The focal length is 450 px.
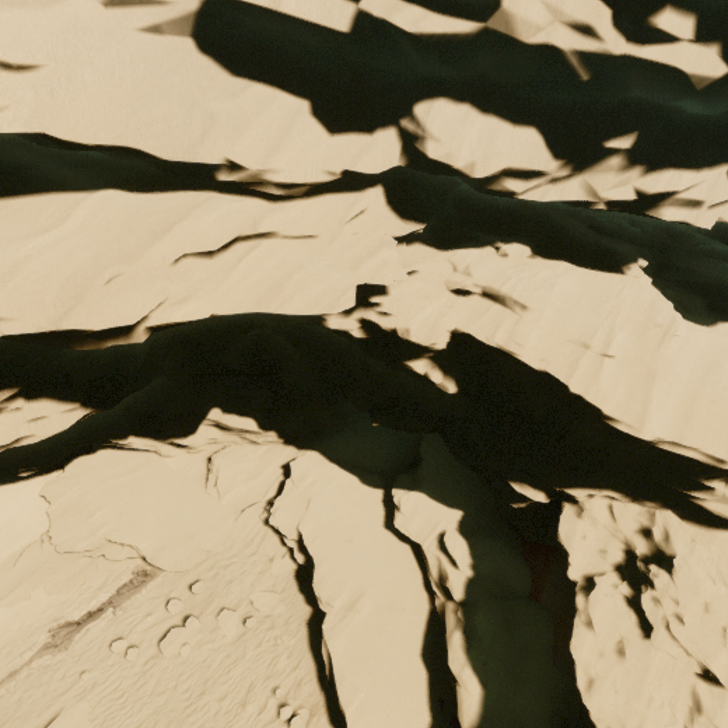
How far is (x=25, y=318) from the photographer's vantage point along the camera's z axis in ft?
26.9

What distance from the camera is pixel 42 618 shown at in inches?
647

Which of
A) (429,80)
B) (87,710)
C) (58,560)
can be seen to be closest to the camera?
(429,80)

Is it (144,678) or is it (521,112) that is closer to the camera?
(521,112)

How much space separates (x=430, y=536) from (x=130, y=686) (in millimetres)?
10498

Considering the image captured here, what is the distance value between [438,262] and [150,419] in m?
14.3

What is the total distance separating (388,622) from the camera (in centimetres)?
1432

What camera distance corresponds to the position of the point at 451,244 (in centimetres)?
1277

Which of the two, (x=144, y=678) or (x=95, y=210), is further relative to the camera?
(x=144, y=678)

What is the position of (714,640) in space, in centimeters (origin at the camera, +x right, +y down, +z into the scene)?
(787, 620, 944)

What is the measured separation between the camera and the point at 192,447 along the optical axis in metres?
20.6

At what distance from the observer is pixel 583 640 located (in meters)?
10.3

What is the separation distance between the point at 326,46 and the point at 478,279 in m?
5.94

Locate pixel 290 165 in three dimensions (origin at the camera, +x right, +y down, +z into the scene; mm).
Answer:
(-1481, -4078, 9415)

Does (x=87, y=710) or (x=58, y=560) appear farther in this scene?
(x=58, y=560)

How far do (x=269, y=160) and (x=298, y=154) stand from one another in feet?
2.13

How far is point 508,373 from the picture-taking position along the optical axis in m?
11.9

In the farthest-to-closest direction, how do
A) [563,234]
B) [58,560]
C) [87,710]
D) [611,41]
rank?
[58,560] → [87,710] → [563,234] → [611,41]

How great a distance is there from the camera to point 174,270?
29.7 feet

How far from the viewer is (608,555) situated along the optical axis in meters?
11.8

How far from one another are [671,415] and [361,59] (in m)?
10.3

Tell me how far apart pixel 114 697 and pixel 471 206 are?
18346 millimetres

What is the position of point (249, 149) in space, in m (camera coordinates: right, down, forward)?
(-2.22, -4.25, 9.10)
